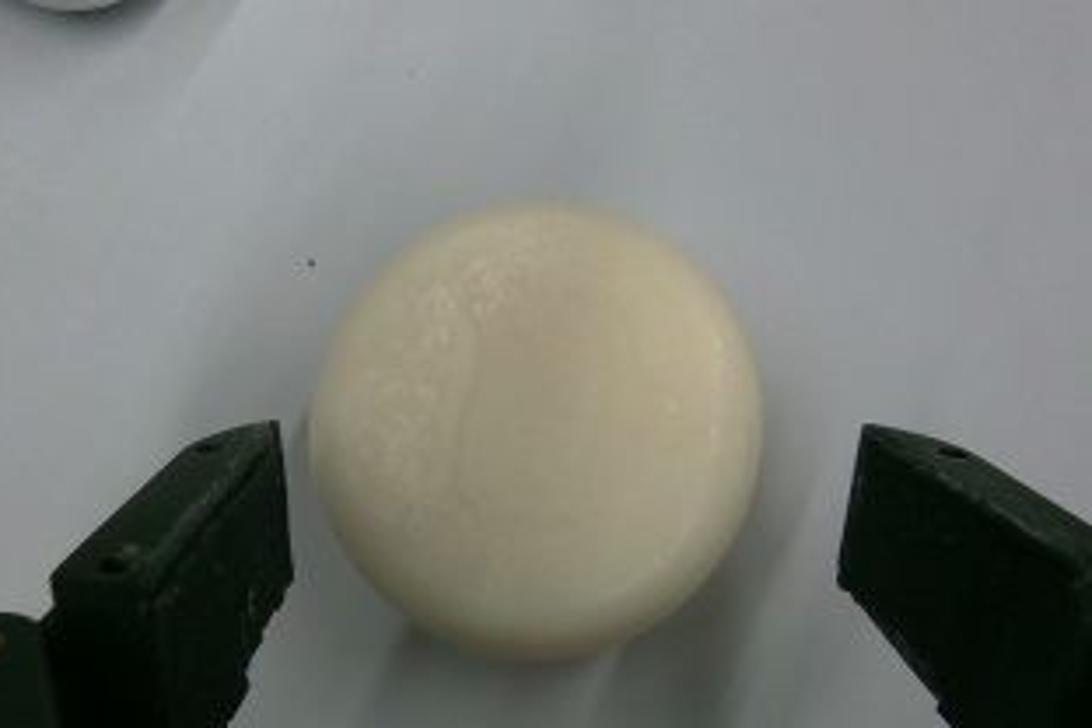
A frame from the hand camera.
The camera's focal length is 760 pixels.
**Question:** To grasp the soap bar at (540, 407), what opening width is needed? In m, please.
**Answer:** 0.063

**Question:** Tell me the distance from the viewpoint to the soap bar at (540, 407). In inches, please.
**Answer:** 4.1

